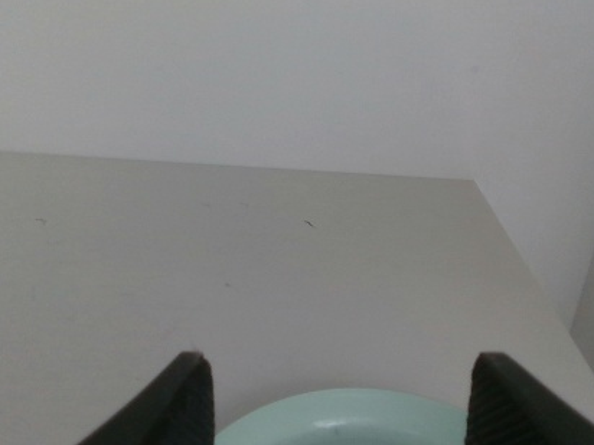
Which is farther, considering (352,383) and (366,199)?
(366,199)

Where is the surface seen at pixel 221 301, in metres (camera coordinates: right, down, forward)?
(-0.051, 0.053, 0.438)

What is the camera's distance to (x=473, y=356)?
401mm

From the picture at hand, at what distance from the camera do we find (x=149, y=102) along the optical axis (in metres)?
0.623

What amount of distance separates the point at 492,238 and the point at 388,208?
0.095 meters

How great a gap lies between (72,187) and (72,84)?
10.5 centimetres

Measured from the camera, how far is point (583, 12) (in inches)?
23.20

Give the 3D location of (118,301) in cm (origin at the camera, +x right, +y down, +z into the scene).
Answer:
(-11.7, 5.2, 42.9)

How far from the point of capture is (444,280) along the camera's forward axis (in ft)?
1.576

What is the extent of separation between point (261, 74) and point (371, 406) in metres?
0.368

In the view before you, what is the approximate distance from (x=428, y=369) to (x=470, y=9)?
350 millimetres

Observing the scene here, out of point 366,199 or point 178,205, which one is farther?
point 366,199

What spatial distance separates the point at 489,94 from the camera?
2.042ft

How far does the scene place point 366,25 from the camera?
0.590 m

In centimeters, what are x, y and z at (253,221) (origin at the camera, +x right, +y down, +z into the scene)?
(-3.7, -0.1, 54.9)

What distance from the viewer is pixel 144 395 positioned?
0.315 ft

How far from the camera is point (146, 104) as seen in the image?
0.624m

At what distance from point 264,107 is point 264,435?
1.235 feet

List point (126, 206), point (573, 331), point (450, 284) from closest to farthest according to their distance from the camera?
point (450, 284) → point (126, 206) → point (573, 331)

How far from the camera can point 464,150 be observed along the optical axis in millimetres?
649

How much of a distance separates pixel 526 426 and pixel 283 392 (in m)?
0.281

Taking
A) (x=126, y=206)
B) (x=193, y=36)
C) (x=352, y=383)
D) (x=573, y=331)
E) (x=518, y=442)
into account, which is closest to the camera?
(x=518, y=442)
